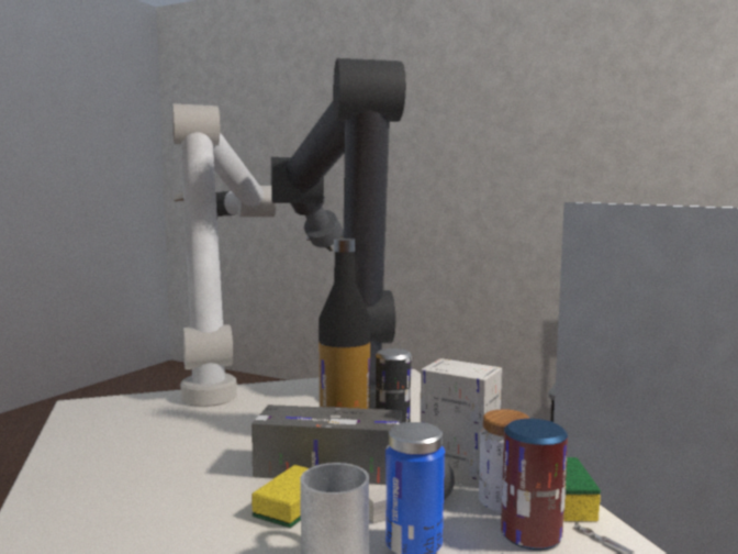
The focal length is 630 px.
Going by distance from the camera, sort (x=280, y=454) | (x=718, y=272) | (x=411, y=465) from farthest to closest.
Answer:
1. (x=718, y=272)
2. (x=280, y=454)
3. (x=411, y=465)

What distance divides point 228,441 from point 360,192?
434 mm

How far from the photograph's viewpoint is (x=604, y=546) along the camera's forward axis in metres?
0.66

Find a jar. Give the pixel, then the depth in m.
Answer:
(414,488), 0.622 m

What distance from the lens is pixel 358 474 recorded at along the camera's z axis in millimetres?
636

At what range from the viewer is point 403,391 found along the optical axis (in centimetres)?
91.7

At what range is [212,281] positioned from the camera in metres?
1.11

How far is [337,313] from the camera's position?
89.2cm

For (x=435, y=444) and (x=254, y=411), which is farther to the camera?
(x=254, y=411)

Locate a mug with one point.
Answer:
(334, 511)

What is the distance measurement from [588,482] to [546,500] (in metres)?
0.11

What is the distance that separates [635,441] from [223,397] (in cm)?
77.9

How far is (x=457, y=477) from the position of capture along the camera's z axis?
0.80 metres

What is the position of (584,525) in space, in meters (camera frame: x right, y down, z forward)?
(0.242, 0.280, 0.702)

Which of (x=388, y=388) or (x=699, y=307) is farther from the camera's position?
(x=699, y=307)

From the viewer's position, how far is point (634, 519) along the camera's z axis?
1210 millimetres

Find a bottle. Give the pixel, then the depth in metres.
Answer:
[344,338], 0.890 metres

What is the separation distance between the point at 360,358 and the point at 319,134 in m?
0.42

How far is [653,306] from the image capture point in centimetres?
113.9

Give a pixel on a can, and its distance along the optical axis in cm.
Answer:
(534, 483), 64.1 cm

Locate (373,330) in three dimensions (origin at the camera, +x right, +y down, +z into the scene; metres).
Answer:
(0.008, 0.091, 1.071)
